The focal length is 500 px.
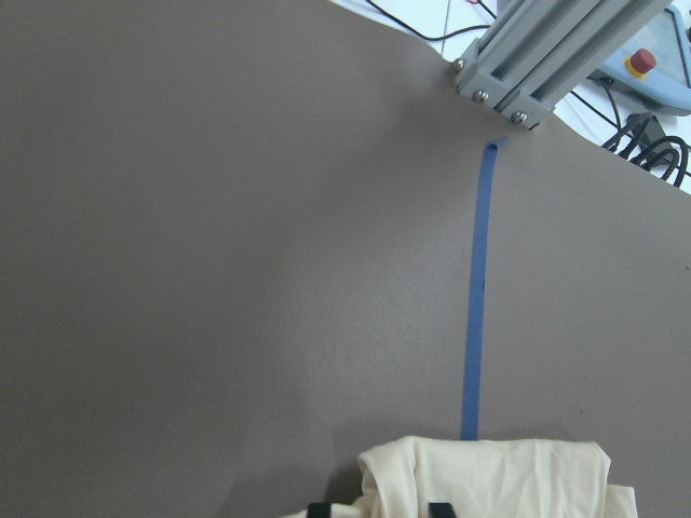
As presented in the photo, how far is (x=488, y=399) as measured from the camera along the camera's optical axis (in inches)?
10.13

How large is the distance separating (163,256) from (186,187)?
0.04 meters

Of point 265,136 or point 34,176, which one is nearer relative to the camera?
point 34,176

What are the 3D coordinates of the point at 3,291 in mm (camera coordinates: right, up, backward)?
(-129, -11, -189)

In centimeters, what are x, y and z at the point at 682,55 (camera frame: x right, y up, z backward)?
(46.1, 28.3, -68.3)

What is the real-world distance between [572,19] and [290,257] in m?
0.21

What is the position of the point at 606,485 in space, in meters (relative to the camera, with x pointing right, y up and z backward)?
(0.125, -0.108, -0.241)

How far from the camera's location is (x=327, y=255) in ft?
0.83

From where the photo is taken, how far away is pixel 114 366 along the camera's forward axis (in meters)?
0.20

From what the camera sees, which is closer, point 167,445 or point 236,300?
point 167,445

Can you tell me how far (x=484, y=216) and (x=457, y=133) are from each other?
0.198 feet

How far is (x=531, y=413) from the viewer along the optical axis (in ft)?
0.87

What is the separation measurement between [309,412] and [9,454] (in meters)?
0.11

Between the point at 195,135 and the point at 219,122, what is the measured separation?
0.02 m

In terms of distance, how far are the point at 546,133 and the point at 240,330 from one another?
0.27 meters

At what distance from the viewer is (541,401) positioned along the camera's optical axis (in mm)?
270

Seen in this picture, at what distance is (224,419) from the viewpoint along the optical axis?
0.666 ft

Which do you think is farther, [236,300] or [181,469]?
[236,300]

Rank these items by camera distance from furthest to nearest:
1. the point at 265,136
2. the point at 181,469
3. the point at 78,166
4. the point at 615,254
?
the point at 615,254
the point at 265,136
the point at 78,166
the point at 181,469

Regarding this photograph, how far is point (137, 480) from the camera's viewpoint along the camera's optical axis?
18.3 cm

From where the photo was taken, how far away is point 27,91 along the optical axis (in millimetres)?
223

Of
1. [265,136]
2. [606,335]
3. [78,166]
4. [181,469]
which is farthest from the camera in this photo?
[606,335]

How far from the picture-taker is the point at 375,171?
0.29 metres
